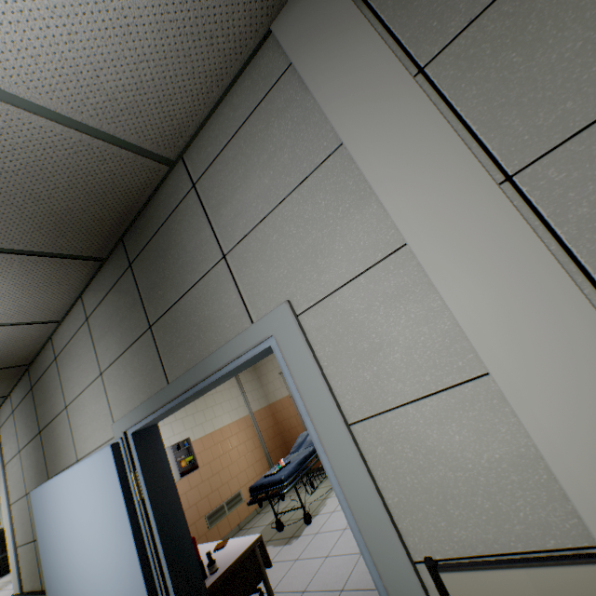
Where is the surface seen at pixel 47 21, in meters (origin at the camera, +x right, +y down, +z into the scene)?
(-0.86, -0.95, 1.03)

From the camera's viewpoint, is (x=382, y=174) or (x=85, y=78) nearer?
(x=382, y=174)

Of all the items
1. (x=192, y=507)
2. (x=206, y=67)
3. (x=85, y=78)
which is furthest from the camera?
(x=192, y=507)

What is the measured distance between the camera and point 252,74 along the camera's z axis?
1441 mm

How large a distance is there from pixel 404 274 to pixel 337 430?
25.9 inches

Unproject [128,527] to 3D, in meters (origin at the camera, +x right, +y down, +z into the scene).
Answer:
(-1.11, 1.49, 1.94)

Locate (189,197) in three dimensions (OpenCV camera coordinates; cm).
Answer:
(-63, -58, 172)

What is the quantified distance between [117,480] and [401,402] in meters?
2.04

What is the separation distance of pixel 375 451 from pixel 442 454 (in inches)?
9.2

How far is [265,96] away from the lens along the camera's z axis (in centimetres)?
140

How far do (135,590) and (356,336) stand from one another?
223cm

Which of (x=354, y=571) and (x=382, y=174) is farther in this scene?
(x=354, y=571)

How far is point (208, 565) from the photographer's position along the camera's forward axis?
2.37m

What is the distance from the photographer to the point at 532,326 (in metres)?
0.83

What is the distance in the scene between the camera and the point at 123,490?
199 centimetres

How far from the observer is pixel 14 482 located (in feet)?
12.1

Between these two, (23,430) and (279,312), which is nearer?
(279,312)

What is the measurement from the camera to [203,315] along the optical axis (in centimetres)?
166

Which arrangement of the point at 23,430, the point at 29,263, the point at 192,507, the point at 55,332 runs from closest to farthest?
the point at 29,263, the point at 55,332, the point at 23,430, the point at 192,507

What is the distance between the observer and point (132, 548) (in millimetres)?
1907

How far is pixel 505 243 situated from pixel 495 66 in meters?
0.54

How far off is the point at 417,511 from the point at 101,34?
2.08 metres

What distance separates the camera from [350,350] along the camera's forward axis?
1.17 metres
